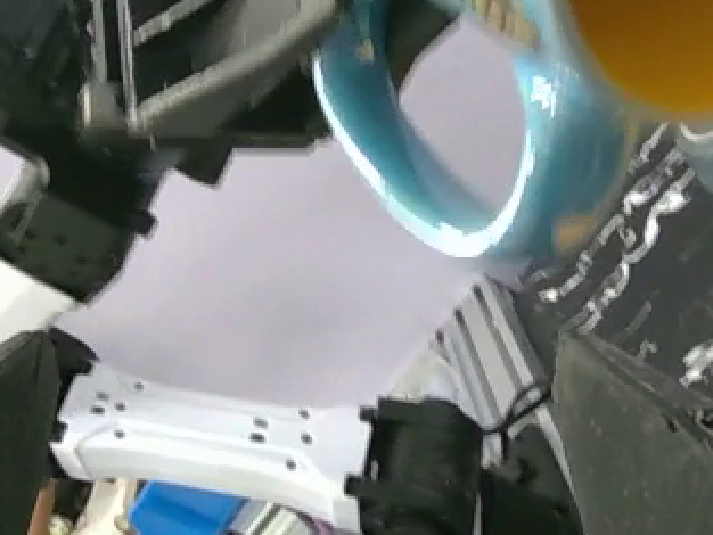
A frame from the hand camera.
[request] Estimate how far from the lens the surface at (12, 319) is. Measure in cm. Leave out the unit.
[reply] 42.8
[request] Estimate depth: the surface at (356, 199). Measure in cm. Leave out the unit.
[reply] 80.2
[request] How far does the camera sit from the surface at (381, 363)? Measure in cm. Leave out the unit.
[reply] 89.1
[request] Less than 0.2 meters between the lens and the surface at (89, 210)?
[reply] no
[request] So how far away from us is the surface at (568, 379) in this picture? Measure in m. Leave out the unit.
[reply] 0.141
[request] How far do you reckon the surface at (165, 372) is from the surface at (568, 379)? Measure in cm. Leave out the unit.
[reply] 77.2
